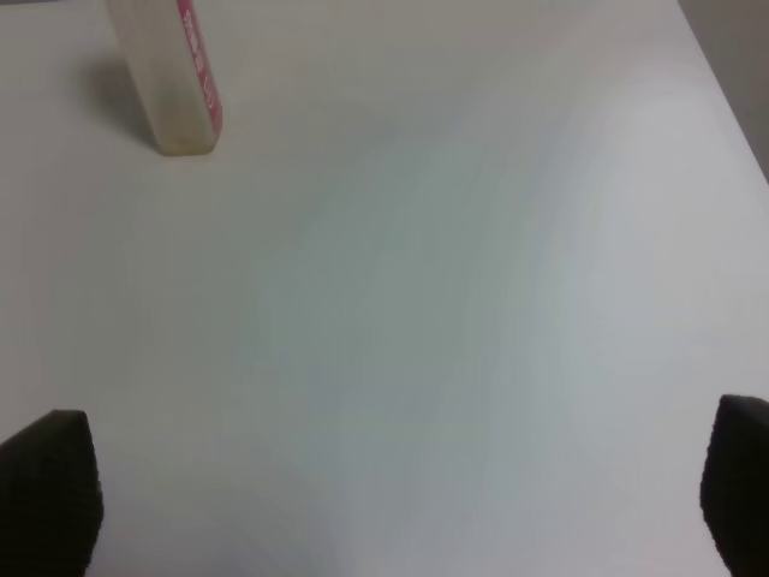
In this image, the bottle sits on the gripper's left.
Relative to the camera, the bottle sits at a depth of 0.421 m.
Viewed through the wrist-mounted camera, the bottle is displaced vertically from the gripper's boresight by 0.053 m up.
